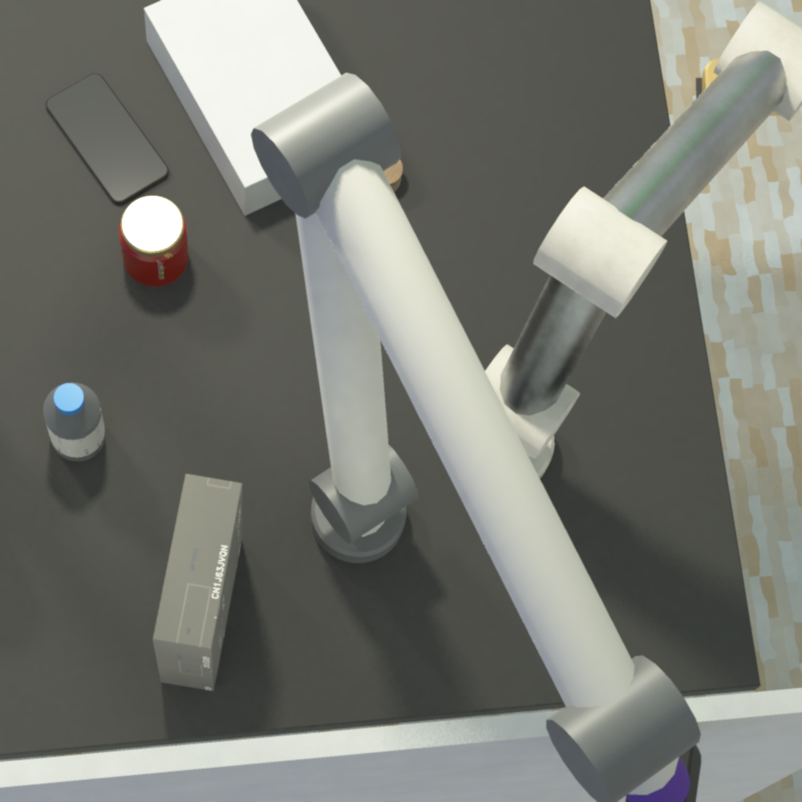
<question>Give the 3D distance separating the bottle at (x=74, y=421) and the phone at (x=107, y=139). I need it in cm. Roughly is fine.</question>
<answer>38 cm.</answer>
<question>Report the depth value at the phone at (x=107, y=139). I need it in cm. Roughly is fine.</question>
<answer>226 cm.</answer>
<question>Estimate the distance from the camera to the jar at (x=153, y=241). I need it in cm. Roughly is fine.</question>
<answer>213 cm.</answer>
<question>How far does the camera sit from the surface at (x=195, y=170) in cm? Roughly is fine.</question>
<answer>227 cm.</answer>
<question>Tell me how far into the scene the bottle at (x=74, y=421) sits, measured from the camera. I need it in cm. Roughly is fine.</question>
<answer>205 cm.</answer>
<question>how far between the surface at (x=369, y=657) and the box at (x=237, y=75)
I need it in cm. Roughly is fine.</question>
<answer>66 cm.</answer>
<question>Depth comparison between the surface at (x=777, y=728) and the surface at (x=354, y=713): which is farther?</question>
<answer>The surface at (x=354, y=713).</answer>
<question>How much distance separates the camera from the box at (x=237, y=75) in cm? Roughly is fine.</question>
<answer>222 cm.</answer>
